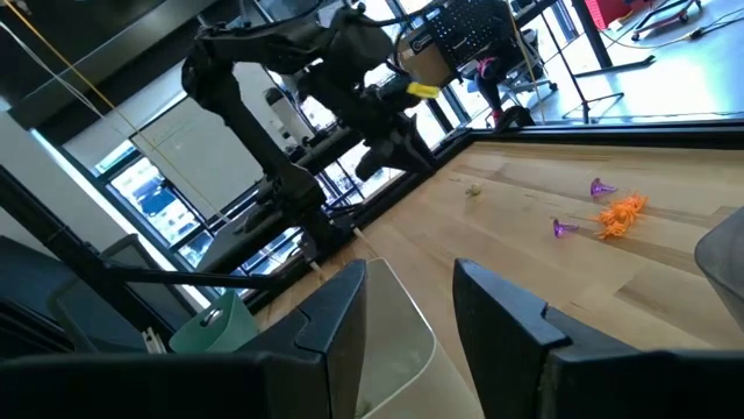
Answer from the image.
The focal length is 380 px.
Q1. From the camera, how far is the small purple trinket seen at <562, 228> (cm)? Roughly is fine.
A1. 39

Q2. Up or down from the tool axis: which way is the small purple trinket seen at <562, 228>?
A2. down

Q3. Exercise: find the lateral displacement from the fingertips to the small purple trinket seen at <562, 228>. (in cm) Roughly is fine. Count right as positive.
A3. 18

